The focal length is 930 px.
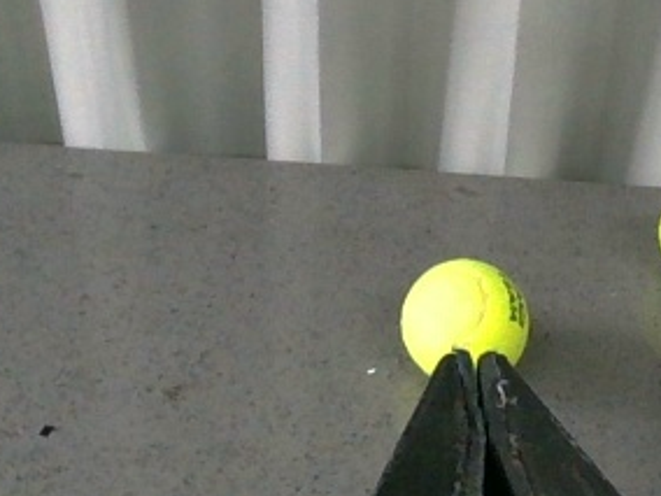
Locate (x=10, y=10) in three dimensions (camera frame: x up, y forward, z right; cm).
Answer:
(17.2, 67.4, -23.2)

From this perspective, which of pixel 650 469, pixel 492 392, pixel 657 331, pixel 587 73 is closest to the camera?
pixel 492 392

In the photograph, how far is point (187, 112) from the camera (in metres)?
0.710

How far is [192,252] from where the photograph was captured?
1.968 ft

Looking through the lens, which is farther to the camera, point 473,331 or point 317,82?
point 317,82

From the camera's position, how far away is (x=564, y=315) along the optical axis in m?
0.557

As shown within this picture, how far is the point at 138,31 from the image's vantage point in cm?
65.2

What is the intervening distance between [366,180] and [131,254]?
18.4 centimetres

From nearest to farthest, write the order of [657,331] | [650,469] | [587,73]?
[650,469]
[657,331]
[587,73]

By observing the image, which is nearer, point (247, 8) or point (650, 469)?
point (650, 469)

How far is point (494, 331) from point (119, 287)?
232 millimetres

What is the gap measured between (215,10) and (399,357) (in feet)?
0.958

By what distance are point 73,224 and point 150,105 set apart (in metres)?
0.118

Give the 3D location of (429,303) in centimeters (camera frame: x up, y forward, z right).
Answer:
(-2.8, 48.0, 5.1)

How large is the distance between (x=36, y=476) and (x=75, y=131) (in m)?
0.336

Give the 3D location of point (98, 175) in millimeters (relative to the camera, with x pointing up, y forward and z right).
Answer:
(53, 679, -167)

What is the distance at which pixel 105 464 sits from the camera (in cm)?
45.2

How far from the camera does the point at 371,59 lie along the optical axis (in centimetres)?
65.4

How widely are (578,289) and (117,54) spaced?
35.6 centimetres

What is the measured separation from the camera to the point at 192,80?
0.695 meters

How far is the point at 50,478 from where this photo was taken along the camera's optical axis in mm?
445

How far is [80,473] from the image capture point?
17.59 inches
